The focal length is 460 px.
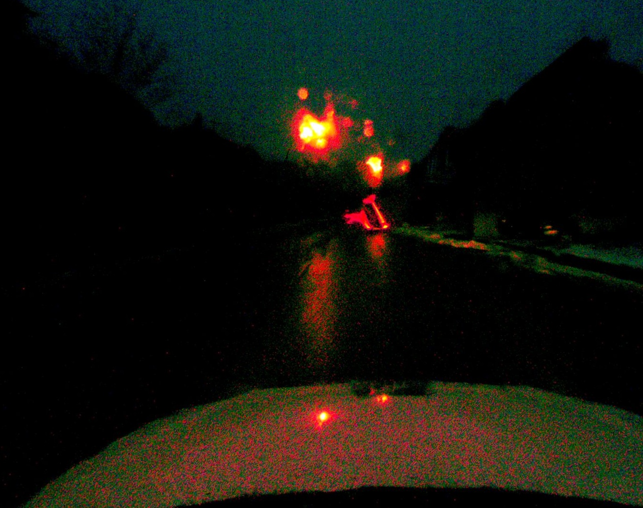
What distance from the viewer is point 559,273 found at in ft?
33.2

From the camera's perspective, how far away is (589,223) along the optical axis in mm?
15773

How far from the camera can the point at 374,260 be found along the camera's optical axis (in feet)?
45.1

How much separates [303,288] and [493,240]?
13.0 m

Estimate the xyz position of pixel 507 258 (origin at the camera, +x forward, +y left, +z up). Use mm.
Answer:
(13442, -5646, -159)

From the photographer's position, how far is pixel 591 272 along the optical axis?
9.75 meters

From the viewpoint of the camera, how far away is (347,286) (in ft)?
30.9

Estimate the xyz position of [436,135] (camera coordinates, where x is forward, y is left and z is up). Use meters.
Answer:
(33.89, -8.87, 8.87)

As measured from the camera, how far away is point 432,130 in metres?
34.5

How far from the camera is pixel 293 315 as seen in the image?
7042 mm

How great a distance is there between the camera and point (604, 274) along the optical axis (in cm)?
925

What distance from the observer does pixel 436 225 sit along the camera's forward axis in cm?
2970

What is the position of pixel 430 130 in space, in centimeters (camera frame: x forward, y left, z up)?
(3454, -853, 945)
